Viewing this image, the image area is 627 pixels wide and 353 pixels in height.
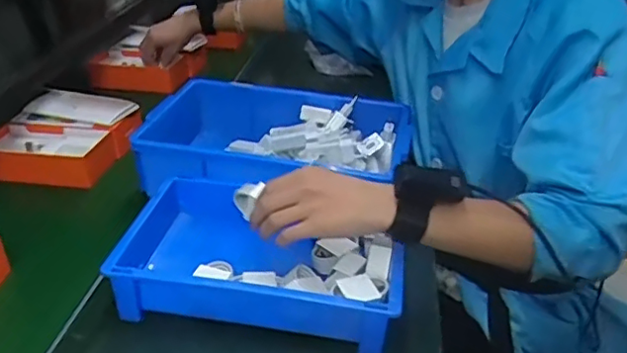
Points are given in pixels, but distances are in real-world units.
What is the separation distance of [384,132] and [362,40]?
8.23 inches

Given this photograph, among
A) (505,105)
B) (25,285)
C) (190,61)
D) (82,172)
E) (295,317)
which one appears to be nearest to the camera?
(295,317)

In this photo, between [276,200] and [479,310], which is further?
[479,310]

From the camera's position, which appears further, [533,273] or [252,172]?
[252,172]

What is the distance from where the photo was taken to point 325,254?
0.71m

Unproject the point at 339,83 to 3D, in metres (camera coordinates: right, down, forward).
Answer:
(0.062, -0.220, 1.407)

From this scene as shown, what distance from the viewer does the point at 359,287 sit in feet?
1.99

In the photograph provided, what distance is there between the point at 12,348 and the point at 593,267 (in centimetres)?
73.9

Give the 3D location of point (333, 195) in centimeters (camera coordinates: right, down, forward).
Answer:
(2.1, 1.9, 61.2)

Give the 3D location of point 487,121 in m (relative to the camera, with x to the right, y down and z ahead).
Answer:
(0.228, -0.073, 0.789)

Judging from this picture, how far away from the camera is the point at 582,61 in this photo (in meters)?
0.67

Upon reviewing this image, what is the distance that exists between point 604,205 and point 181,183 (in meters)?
0.50

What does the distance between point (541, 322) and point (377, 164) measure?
33.7 centimetres

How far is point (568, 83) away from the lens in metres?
0.67

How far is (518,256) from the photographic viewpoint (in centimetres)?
61.5

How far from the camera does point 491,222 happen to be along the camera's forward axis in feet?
1.99

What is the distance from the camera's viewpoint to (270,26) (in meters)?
1.16

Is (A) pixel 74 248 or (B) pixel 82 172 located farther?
(A) pixel 74 248

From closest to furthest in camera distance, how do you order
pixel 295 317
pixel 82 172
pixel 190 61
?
pixel 295 317
pixel 82 172
pixel 190 61

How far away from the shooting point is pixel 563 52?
2.229 feet

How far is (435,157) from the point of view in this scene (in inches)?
35.07

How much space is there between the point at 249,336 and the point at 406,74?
0.49 m

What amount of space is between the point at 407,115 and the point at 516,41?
24.2 centimetres
